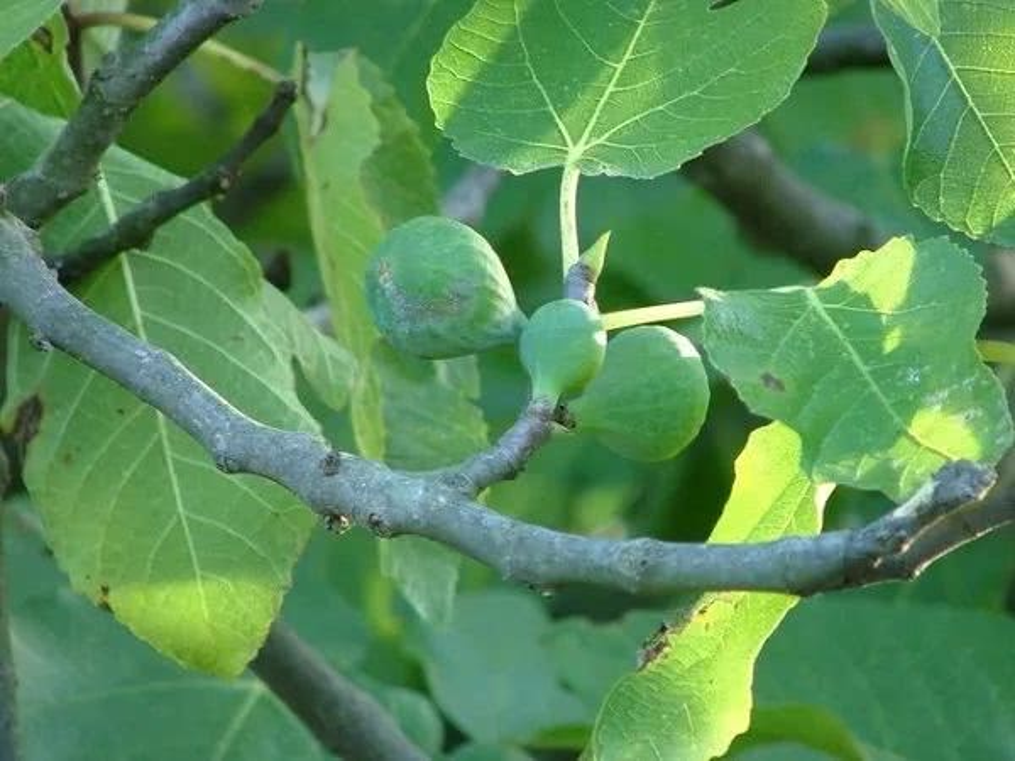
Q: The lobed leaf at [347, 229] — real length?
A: Best guess, 17.4 cm.
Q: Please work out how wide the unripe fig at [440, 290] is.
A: I'd put it at 3.3 cm.
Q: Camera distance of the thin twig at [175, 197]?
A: That's 82.7 cm.
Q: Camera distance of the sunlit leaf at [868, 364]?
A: Estimated at 71.0 cm.
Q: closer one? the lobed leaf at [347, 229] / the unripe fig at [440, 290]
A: the unripe fig
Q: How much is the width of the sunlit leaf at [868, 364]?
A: 7.2 cm, roughly.
